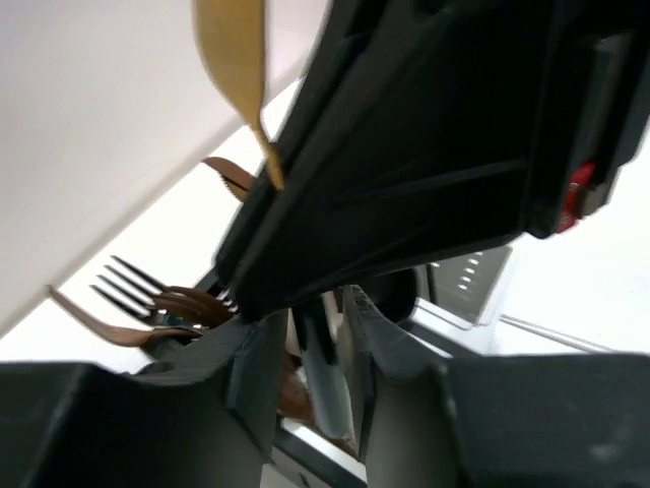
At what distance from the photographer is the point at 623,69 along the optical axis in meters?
0.083

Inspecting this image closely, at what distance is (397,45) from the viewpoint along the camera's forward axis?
0.253 feet

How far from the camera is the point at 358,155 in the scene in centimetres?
8.8

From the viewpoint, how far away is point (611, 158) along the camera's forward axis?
93mm

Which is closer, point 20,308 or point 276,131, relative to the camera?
point 20,308

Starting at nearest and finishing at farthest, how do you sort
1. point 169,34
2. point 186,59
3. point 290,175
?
point 290,175
point 169,34
point 186,59

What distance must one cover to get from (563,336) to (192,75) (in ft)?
1.704

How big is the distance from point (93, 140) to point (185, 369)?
43.1cm

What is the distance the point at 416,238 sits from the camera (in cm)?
11.0

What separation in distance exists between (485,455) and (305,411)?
0.670ft

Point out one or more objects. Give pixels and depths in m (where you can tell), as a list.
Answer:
- gold spoon (234,61)
- slim grey utensil (327,391): 0.134 m

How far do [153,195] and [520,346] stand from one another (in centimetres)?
46.7

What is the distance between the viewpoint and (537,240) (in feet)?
1.513

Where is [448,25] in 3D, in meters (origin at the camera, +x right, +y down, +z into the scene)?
(0.022, -0.042, 0.073)

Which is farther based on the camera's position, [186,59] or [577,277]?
[186,59]

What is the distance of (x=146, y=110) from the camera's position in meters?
0.460

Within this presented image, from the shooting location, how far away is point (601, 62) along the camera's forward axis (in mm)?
76

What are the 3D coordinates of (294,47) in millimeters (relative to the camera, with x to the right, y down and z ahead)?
(-59, -350, 684)
